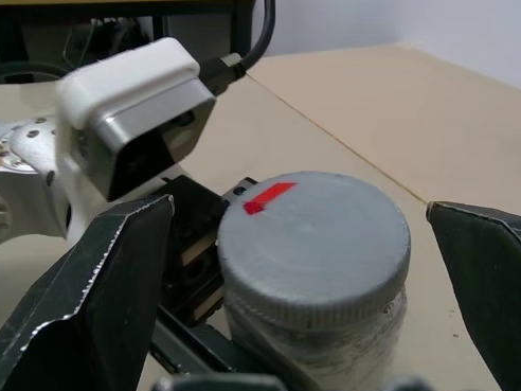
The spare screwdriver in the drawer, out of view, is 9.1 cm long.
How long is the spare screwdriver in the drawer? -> The spare screwdriver is 9.1 cm long.
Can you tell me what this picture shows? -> A jar with a grey lid marked in red sits between dark gripper fingers, with a white and silver robot-mounted device behind it and a pale tabletop around it.
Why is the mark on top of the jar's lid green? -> The mark on the lid is actually red, not green.
Tell me how far into the scene the ribbed grey lid at (316, 243) sits, measured from the camera. -> That's 10.4cm.
Not the length, the width: how wide is the ribbed grey lid at (316, 243)? -> 4.7cm or so.
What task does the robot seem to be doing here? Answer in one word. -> Grasping
